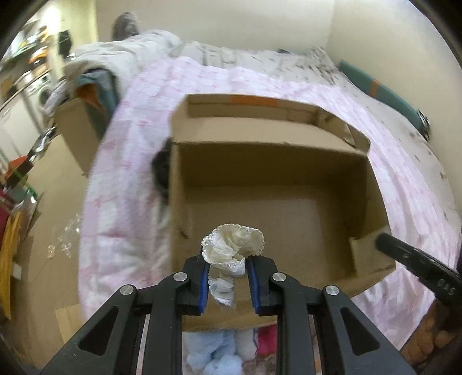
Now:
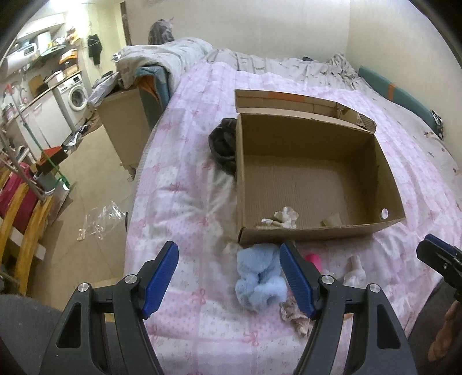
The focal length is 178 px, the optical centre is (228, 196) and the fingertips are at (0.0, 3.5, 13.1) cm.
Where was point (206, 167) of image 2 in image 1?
[149, 203]
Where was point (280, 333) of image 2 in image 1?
out of view
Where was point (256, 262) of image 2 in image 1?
[205, 345]
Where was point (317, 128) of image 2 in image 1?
[292, 153]
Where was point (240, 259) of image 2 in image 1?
[187, 341]
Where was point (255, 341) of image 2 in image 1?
out of view
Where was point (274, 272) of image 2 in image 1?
[227, 350]
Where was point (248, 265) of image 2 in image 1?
[196, 347]
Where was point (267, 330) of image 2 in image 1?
out of view
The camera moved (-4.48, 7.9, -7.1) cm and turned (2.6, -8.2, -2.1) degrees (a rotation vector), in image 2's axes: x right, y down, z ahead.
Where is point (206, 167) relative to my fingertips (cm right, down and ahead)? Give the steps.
Match in image 1: (149, 203)
Lens distortion: small
Without the rotation = (149, 203) rotated by (-2.6, 8.2, 2.1) degrees = (177, 208)
Parallax in y = 208 − 167 = 41 px
Pixels from centre = 208 − 196 = 12 px
Depth = (focal length × move down − pixels from centre × move ahead) / parallax = (178 × 7.9 − 12 × (-7.1)) / 41 = (1406.2 − (-85.2)) / 41 = 1491.4 / 41 = 36.4 cm
Right of the camera ≈ -4.7 cm
Down from the camera ≈ -5.9 cm
From the fingertips = (right, down, depth) − fingertips = (-4.7, -5.9, 36.4) − (0.0, 3.5, 13.1) = (-4.7, -9.4, 23.3) cm
Between the fingers? no
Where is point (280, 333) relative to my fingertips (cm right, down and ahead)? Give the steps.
Match in image 1: out of view, so can't triangulate
Depth ≈ 17.1 cm
Right of the camera ≈ 6.7 cm
Down from the camera ≈ 17.6 cm
From the fingertips = (right, down, depth) − fingertips = (6.7, 17.6, 17.1) − (0.0, 3.5, 13.1) = (6.7, 14.1, 4.0) cm
Between the fingers? no
